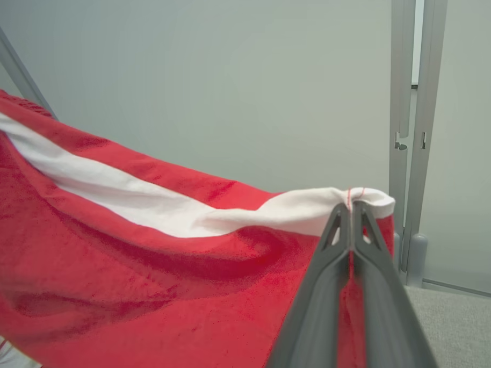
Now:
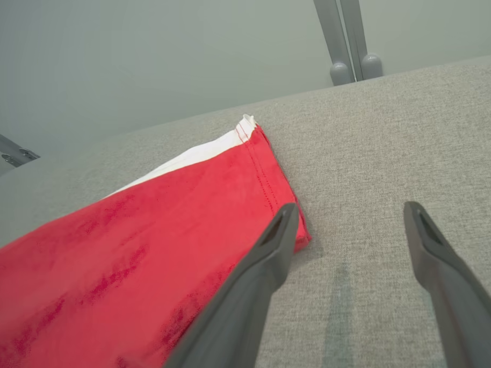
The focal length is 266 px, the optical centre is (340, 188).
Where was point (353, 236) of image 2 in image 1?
out of view
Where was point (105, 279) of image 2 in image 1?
out of view
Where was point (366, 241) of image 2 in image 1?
out of view
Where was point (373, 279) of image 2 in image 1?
out of view
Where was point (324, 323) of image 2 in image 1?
out of view
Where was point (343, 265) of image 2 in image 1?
out of view
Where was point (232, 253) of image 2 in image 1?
out of view
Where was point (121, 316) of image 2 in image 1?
out of view
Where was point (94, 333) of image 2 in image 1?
out of view
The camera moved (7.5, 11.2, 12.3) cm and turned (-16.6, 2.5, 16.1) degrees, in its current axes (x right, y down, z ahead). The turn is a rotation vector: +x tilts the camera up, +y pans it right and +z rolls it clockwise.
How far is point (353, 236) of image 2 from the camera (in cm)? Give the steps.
Match in image 1: out of view, so can't triangulate
Depth by eye ~ 16.5 cm
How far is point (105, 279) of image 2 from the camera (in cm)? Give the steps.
Match in image 1: out of view, so can't triangulate
Depth by eye ~ 16.9 cm
